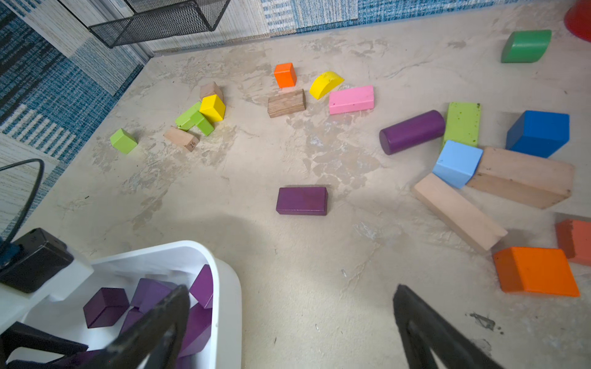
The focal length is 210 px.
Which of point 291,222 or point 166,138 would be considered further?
point 166,138

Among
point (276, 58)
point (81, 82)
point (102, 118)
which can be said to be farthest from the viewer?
point (102, 118)

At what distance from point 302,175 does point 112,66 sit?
68.5cm

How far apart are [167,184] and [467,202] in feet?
1.32

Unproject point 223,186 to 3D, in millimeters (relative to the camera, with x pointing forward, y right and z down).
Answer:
(310, -102, 5)

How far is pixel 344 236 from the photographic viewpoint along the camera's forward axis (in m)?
0.23

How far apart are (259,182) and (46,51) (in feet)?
2.03

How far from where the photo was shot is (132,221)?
334 mm

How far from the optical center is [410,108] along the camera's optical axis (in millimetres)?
273

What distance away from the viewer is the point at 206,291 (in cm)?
21.3

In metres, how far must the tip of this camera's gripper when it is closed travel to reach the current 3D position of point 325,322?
0.13

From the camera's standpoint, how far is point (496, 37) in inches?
11.02

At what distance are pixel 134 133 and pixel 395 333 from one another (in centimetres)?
55.5

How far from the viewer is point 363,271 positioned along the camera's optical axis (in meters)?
0.21

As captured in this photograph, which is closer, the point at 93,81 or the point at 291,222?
the point at 291,222

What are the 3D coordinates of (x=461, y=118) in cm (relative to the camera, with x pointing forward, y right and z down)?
(22.9, 18.8, -6.6)

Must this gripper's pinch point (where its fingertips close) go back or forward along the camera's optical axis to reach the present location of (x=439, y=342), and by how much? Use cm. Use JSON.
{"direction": "back", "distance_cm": 2.7}

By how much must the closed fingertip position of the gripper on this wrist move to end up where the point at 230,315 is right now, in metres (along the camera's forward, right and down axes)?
(0.092, -0.056, 0.060)

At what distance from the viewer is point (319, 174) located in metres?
0.27

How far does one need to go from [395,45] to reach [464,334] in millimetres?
359

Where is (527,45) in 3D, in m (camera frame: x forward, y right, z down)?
(0.236, 0.269, -0.147)

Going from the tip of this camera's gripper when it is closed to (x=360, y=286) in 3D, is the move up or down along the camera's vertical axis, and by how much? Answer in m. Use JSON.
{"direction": "down", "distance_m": 0.044}

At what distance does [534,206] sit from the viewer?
0.614 feet

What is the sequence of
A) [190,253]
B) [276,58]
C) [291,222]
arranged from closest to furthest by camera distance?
[190,253]
[291,222]
[276,58]

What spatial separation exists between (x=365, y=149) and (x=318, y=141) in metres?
0.06

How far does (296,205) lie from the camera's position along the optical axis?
245mm
